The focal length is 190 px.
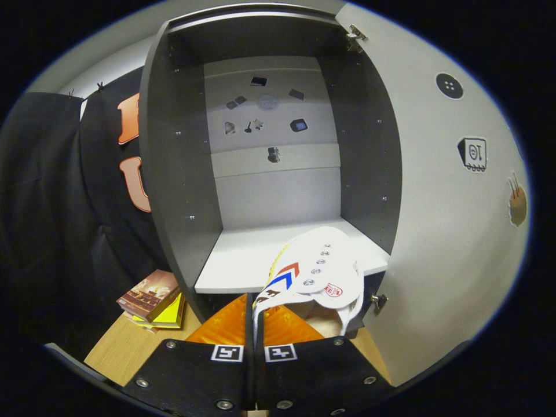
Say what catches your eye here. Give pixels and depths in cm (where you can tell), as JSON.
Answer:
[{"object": "white shoe", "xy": [317, 269]}, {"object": "pale shelf", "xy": [238, 260], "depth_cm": 31.3}, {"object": "shoe cabinet", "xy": [180, 174], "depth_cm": 26.0}, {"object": "wooden tabletop", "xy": [128, 347]}]

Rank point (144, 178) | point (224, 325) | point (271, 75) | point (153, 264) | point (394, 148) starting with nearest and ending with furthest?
point (224, 325)
point (144, 178)
point (394, 148)
point (271, 75)
point (153, 264)

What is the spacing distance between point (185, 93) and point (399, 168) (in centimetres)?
40.8

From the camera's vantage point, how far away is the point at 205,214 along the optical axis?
0.351 m

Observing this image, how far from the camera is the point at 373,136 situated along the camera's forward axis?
0.968 feet

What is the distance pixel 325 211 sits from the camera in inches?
20.18

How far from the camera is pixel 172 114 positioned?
0.228 m

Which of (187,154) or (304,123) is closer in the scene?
(187,154)

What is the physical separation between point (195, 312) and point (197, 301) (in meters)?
0.026

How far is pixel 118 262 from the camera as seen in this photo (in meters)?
0.657

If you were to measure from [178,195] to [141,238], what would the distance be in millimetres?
666

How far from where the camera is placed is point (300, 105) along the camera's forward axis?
1.452 ft

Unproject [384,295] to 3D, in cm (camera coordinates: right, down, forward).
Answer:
(20.1, 17.7, 27.3)

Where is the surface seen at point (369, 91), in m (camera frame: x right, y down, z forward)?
(0.172, -0.241, 0.246)

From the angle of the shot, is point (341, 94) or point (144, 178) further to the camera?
point (341, 94)

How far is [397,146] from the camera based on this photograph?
0.230 meters

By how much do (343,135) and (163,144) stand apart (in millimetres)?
400

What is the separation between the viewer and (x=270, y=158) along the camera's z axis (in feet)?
1.522
